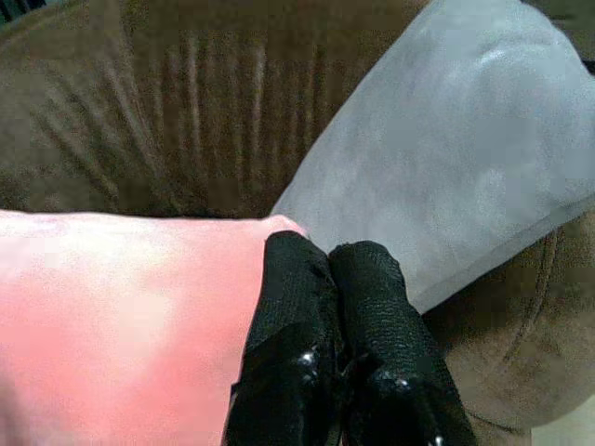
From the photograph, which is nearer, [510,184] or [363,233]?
[510,184]

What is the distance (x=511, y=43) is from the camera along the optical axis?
228 mm

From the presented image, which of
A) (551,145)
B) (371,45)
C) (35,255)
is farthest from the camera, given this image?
(371,45)

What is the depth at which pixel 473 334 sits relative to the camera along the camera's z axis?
0.359 meters

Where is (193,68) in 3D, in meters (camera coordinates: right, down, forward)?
(-0.154, -0.224, 0.552)

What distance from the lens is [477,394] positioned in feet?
1.271

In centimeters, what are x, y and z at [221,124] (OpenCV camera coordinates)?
(-11.7, -14.6, 57.1)

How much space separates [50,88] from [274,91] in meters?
0.314

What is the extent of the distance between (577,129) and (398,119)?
10.7 cm

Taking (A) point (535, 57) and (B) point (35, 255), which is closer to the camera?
(A) point (535, 57)

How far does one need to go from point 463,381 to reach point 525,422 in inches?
2.56

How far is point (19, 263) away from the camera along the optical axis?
281mm

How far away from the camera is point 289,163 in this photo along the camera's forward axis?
565mm

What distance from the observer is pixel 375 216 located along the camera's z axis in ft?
0.921

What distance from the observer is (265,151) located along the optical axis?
0.570 meters

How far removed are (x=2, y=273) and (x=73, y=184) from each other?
33.0 centimetres

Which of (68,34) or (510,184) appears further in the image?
(68,34)

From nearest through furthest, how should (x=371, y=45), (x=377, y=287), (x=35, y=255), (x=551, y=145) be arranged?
(x=377, y=287), (x=551, y=145), (x=35, y=255), (x=371, y=45)

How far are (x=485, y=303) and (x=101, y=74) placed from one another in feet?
1.902

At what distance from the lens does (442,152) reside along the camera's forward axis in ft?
0.774

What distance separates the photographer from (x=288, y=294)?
0.066m

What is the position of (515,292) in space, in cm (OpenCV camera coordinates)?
(19.0, 6.3, 32.9)

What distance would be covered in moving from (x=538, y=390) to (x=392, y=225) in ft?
0.746
